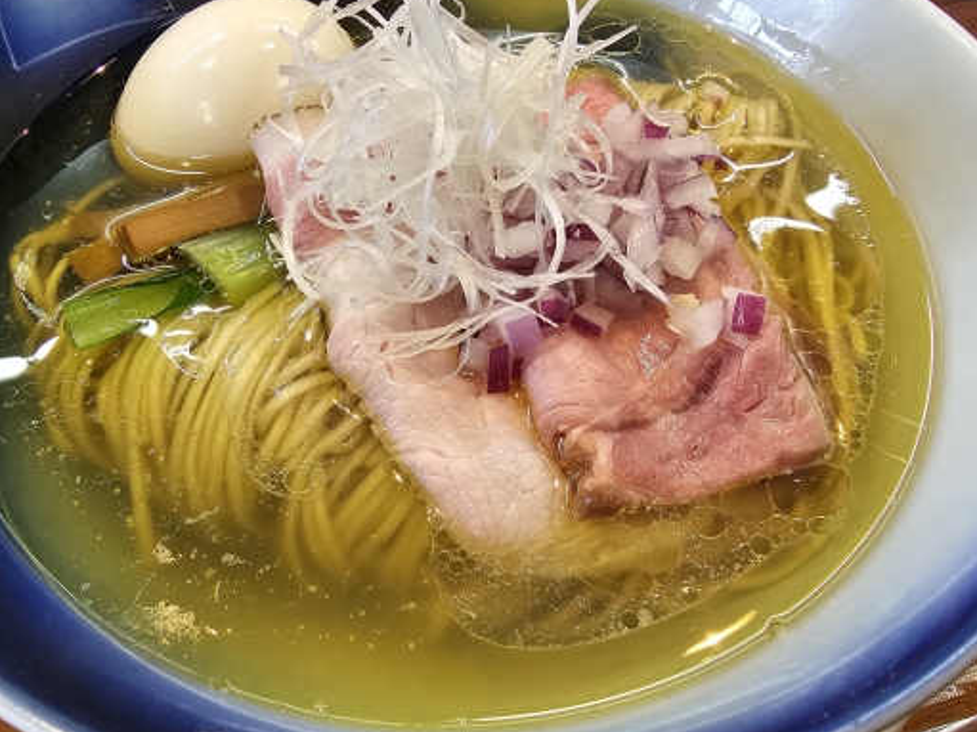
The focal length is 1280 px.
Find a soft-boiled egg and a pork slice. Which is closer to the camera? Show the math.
Soft-boiled egg: at (215, 86), depth ≈ 26.2 cm
Pork slice: at (427, 398), depth ≈ 22.9 cm
Depths: 22.9 < 26.2
Closer to the camera: pork slice
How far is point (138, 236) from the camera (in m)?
0.26
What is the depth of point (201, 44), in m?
0.26
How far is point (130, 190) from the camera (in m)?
0.27
